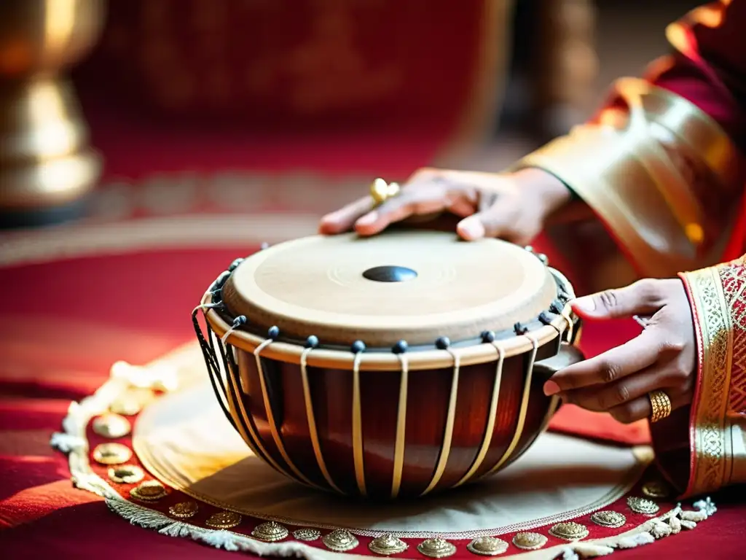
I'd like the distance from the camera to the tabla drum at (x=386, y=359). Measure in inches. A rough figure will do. 40 in
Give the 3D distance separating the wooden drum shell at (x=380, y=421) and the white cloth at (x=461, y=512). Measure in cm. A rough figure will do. 12 cm
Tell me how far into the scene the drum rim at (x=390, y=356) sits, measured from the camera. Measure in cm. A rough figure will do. 102 cm
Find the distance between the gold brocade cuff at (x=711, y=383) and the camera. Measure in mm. 1110 mm
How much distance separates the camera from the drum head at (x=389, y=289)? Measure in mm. 1081 mm
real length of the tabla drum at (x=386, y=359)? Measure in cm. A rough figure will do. 27 cm
